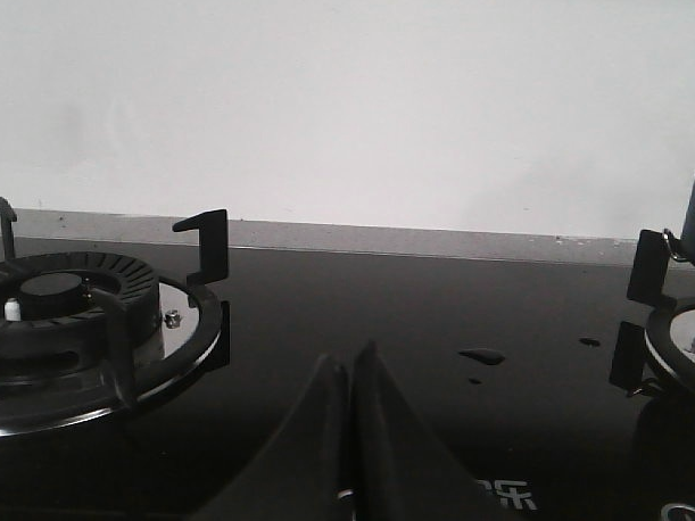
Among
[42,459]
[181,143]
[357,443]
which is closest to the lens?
[357,443]

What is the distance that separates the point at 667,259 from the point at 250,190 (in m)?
0.372

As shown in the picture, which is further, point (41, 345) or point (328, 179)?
point (328, 179)

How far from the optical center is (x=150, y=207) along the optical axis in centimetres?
57.1

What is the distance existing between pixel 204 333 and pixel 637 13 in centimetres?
47.4

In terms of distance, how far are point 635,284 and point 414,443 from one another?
365 millimetres

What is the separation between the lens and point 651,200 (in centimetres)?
56.6

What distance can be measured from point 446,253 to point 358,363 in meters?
0.413

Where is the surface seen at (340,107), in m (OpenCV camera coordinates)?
(-0.007, -0.148, 0.532)

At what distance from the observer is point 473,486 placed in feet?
0.213

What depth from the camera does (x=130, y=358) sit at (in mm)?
261

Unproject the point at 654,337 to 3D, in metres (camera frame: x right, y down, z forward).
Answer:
(0.188, 0.047, 0.346)

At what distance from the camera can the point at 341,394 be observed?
97 millimetres

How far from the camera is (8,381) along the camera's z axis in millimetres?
273

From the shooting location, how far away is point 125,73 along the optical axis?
52.1cm

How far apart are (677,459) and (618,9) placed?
41.6 cm

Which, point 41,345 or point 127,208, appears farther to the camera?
point 127,208

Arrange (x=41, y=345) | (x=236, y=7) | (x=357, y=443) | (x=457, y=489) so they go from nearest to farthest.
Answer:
1. (x=457, y=489)
2. (x=357, y=443)
3. (x=41, y=345)
4. (x=236, y=7)

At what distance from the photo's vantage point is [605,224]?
0.576 m

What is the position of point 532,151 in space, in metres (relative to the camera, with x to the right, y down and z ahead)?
(0.184, -0.108, 0.549)

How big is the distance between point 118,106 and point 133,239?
134mm

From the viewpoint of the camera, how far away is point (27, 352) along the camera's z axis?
272mm

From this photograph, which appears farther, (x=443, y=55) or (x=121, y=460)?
(x=443, y=55)
